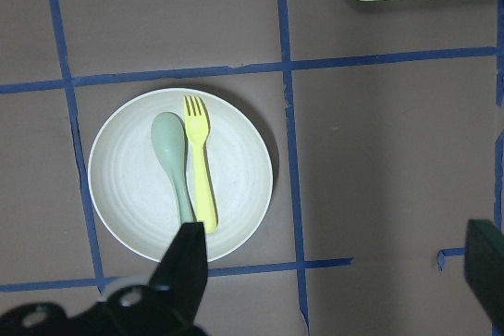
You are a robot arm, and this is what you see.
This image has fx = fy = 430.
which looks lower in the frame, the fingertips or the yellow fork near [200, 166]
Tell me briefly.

The fingertips are lower in the frame.

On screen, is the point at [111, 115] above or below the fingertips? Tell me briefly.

The point at [111, 115] appears above the fingertips in the frame.

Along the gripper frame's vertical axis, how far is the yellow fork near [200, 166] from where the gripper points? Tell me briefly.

Move the gripper 74 millimeters down.

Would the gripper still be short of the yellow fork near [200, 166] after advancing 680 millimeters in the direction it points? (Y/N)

N

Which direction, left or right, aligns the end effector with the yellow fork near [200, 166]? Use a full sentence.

In this image, the yellow fork near [200, 166] sits on the gripper's left.

